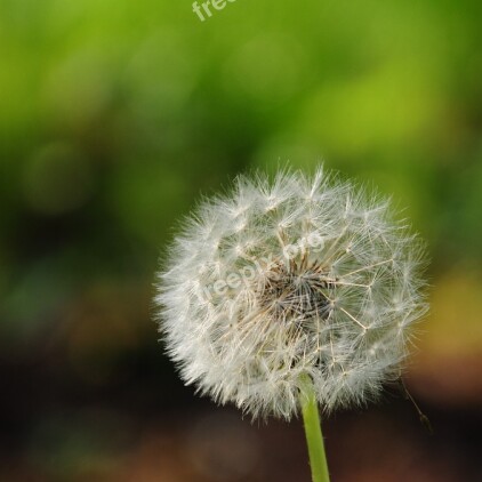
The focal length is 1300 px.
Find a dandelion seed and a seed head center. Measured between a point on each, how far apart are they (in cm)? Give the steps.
Dandelion seed: pixel (291, 295), depth ≈ 21.8 cm
Seed head center: pixel (298, 292), depth ≈ 21.8 cm
Difference in the image plane ≈ 0.1 cm
Depth difference = 21.8 - 21.8 = 0.0 cm
Total distance = sqrt(difference in the image plane^2 + depth difference^2) = sqrt(0.1^2 + 0.0^2) = 0.1 cm
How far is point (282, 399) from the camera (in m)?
0.22
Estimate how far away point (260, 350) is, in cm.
21.7
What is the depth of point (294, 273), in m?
0.22
